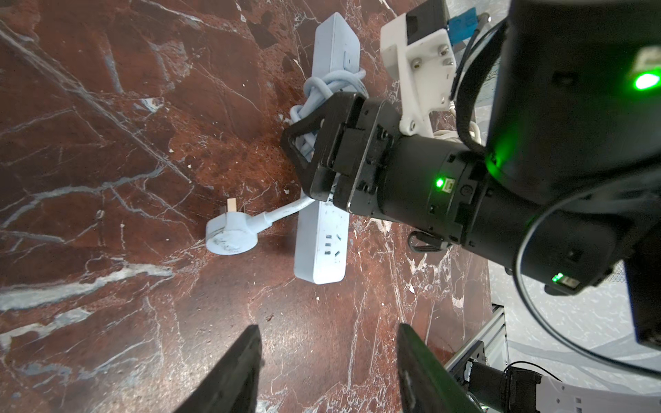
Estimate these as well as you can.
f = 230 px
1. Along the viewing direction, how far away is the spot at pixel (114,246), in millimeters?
about 151 mm
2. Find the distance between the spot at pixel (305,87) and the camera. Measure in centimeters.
about 20.7 cm
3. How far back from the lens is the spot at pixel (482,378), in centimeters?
about 44.1 cm
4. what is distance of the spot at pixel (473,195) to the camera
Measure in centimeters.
about 12.0 cm
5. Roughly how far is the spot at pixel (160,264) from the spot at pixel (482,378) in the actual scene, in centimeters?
about 56.6 cm
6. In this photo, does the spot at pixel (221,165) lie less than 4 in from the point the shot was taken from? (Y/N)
N
